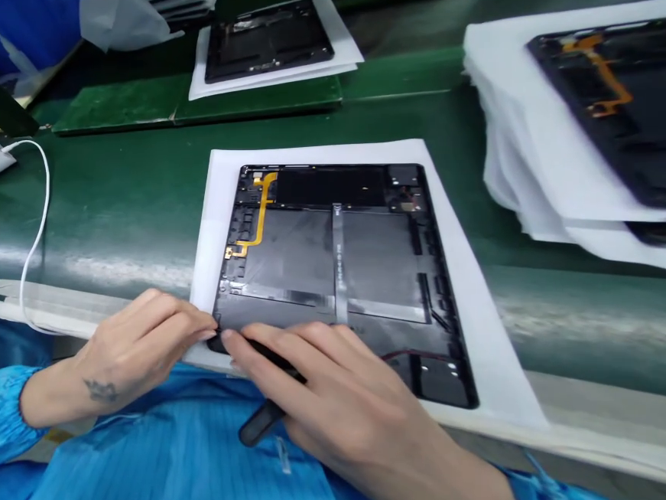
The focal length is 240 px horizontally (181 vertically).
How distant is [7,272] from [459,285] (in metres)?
0.413

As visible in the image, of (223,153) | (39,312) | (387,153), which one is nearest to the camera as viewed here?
(39,312)

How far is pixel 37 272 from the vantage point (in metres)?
0.157

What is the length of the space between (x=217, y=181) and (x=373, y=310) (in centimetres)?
19.8

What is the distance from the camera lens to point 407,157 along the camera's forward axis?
0.301 metres

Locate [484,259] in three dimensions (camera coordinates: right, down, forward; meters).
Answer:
(0.092, 0.007, 0.275)

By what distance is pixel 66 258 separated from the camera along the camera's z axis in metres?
0.167

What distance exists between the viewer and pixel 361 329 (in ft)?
0.743

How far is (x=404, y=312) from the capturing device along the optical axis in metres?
0.242

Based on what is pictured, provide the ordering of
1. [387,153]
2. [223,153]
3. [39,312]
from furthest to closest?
1. [387,153]
2. [223,153]
3. [39,312]

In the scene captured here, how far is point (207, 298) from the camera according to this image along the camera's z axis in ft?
0.640

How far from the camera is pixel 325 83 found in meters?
0.324

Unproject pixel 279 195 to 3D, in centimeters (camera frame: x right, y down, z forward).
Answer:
(-4.0, -7.0, 25.7)

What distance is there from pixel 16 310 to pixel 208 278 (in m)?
0.205

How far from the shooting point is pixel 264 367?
0.507 feet

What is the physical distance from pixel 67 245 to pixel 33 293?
7.6 cm

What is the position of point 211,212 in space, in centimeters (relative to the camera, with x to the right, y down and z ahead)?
(-9.8, -4.6, 22.6)

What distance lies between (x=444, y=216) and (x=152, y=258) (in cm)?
24.6

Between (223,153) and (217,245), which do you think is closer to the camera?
(217,245)

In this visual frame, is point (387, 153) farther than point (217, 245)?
Yes

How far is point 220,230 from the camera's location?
22.0cm

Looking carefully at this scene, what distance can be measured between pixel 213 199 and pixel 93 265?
0.158 metres
